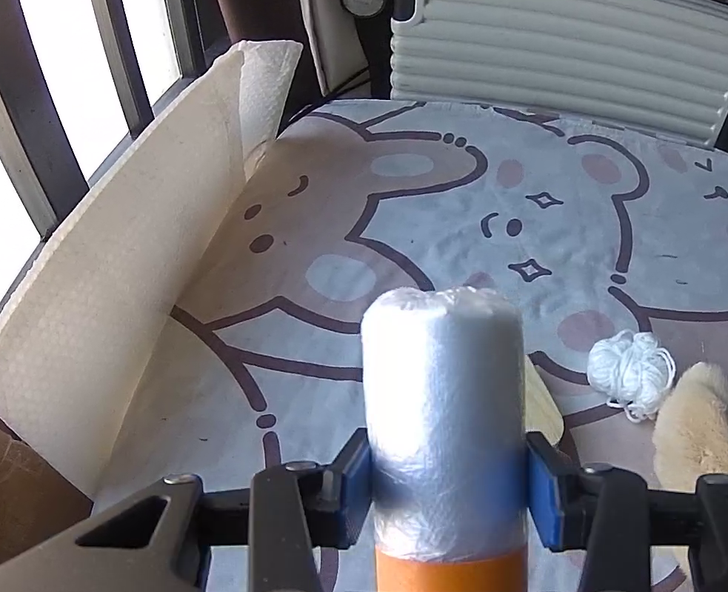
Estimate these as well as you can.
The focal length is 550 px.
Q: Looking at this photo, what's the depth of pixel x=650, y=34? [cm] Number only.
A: 50.6
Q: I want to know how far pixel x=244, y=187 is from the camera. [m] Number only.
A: 0.588
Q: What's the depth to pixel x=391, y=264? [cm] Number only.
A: 48.6
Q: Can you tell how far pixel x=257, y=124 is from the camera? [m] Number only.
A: 0.599
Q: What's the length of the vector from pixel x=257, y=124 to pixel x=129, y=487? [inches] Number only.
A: 16.0
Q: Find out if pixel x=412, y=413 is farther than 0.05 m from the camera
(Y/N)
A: Y.
